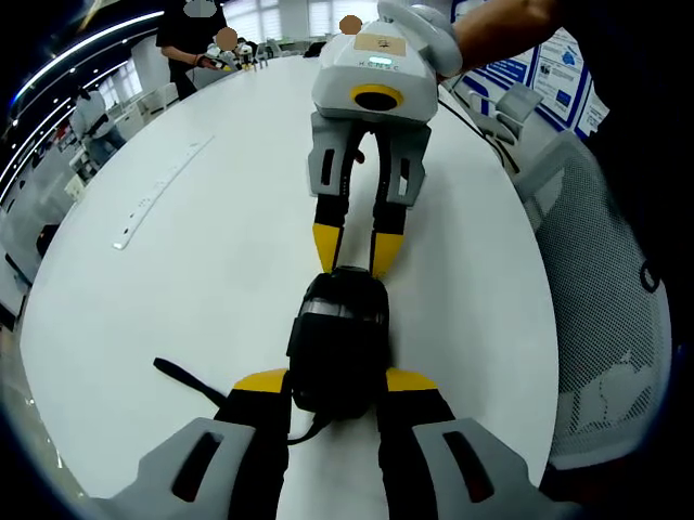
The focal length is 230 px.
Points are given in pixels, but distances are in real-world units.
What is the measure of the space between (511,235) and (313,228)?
0.254m

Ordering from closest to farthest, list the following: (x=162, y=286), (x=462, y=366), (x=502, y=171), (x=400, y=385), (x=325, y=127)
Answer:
(x=400, y=385) < (x=325, y=127) < (x=462, y=366) < (x=162, y=286) < (x=502, y=171)

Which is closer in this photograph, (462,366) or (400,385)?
(400,385)

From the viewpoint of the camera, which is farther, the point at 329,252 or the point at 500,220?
the point at 500,220

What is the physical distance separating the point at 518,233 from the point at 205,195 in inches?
17.53

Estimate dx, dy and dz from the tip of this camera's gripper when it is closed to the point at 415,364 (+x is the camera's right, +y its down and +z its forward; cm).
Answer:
(5.8, 2.6, 5.7)

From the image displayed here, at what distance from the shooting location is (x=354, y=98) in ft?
0.315

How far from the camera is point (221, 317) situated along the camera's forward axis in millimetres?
191

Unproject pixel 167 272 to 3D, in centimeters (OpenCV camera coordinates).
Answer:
(-20.7, 1.0, 21.6)

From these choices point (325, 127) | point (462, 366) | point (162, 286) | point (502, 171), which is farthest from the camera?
point (502, 171)

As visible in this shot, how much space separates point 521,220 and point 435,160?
16.3 cm

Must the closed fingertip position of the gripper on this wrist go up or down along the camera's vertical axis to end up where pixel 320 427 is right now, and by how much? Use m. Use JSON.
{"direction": "down", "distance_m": 0.057}

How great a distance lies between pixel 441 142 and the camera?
0.355 meters

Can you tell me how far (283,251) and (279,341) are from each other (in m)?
0.091

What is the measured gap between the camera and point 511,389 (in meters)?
0.152

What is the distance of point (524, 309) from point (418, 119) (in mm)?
223

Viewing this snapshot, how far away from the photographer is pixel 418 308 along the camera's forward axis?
0.650 feet

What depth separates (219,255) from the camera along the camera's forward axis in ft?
0.745

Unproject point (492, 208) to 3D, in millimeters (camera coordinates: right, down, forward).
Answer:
(212, -78, 265)

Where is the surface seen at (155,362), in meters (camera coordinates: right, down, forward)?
(-0.185, 0.097, 0.155)

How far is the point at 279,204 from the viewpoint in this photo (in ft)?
0.865

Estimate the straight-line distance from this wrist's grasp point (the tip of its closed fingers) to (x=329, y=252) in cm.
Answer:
9.5

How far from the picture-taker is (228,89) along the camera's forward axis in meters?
0.660

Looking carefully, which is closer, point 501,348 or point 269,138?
point 501,348

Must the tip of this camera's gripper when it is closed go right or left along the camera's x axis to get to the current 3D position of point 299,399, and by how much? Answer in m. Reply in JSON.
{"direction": "left", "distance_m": 0.024}

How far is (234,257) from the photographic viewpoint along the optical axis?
22.5 cm

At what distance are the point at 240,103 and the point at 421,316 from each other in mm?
720
